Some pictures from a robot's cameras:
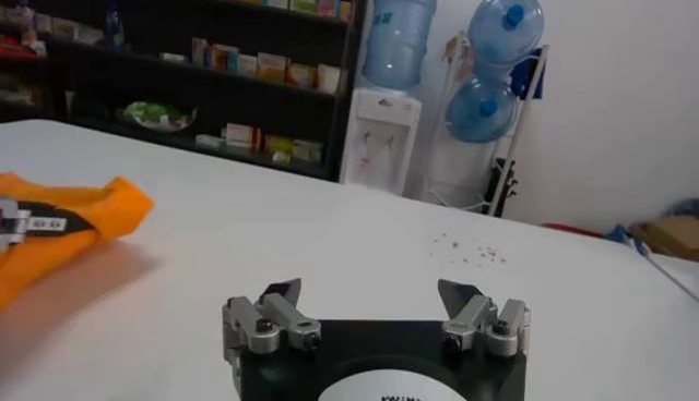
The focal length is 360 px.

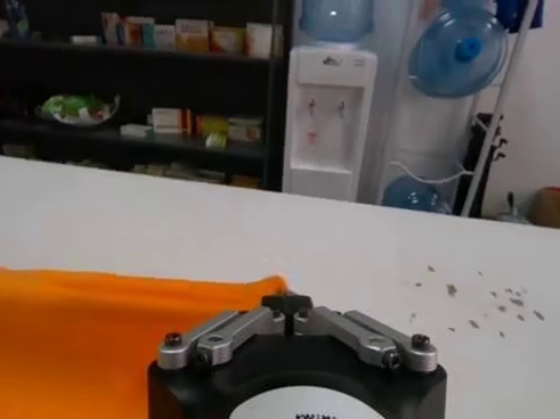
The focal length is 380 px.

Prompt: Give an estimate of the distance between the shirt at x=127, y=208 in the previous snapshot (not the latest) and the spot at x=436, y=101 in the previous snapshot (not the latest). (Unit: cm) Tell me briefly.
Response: About 165.5cm, straight-line.

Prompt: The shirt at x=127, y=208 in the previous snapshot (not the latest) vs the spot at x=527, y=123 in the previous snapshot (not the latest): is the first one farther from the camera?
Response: Nope.

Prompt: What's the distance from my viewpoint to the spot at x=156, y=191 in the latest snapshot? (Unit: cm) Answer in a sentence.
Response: Its depth is about 49.6cm.

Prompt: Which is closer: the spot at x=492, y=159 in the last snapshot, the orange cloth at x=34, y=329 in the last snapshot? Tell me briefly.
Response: Closer: the orange cloth at x=34, y=329 in the last snapshot

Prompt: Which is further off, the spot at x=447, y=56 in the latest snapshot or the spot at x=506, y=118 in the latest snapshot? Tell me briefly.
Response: the spot at x=506, y=118 in the latest snapshot

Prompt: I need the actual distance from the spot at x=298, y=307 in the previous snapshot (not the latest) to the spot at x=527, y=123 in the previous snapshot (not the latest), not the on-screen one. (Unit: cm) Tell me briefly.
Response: About 175.9cm, straight-line.

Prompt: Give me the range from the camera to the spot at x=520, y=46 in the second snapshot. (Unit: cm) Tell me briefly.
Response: Somewhere near 116.9cm.

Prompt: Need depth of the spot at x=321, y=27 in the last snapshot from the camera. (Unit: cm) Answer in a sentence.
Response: The camera is 129.8cm from the spot at x=321, y=27 in the last snapshot.

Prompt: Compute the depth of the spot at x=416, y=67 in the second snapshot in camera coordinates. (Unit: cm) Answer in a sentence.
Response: I'd estimate 127.2cm.

